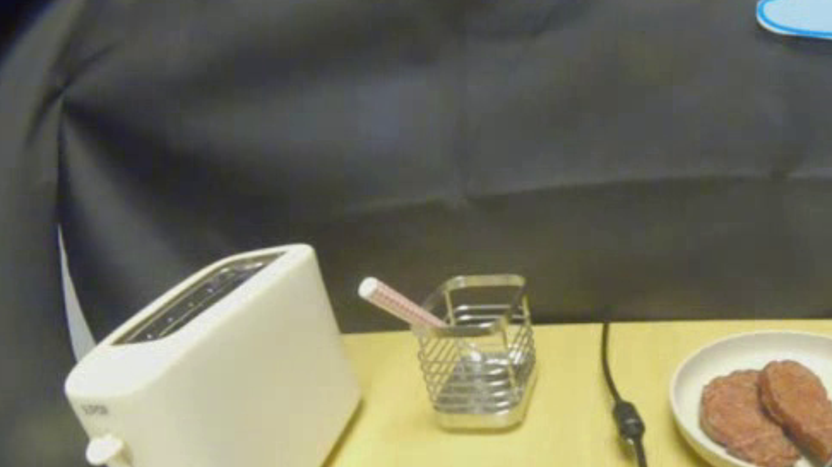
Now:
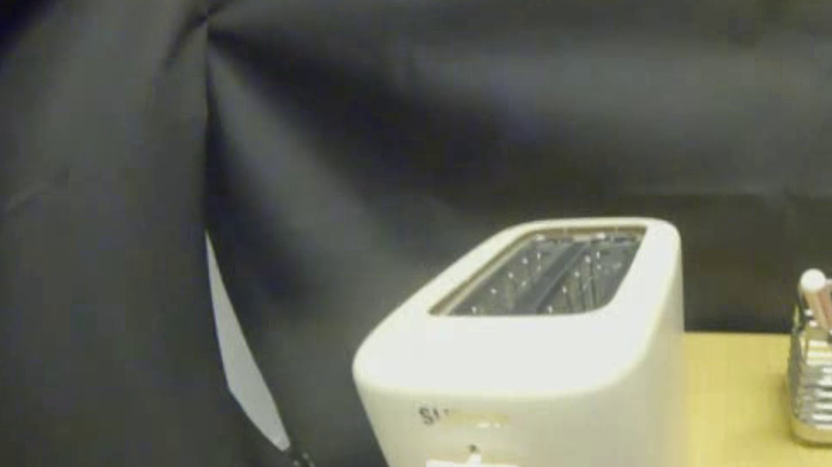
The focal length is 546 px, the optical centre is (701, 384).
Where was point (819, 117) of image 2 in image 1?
[492, 117]
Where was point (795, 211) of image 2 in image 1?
[478, 211]
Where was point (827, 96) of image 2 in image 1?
[500, 96]
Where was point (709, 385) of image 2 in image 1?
[402, 377]
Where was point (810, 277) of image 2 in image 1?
[376, 282]
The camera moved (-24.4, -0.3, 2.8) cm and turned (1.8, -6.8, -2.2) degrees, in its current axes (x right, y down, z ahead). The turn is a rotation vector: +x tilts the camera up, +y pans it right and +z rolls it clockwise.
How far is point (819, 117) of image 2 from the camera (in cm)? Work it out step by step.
In image 1: (492, 117)
Lens distortion: too large to triangulate
Estimated depth ~ 44.0 cm
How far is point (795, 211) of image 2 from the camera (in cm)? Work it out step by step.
In image 1: (478, 211)
Lens distortion: too large to triangulate
Estimated depth ~ 49.4 cm
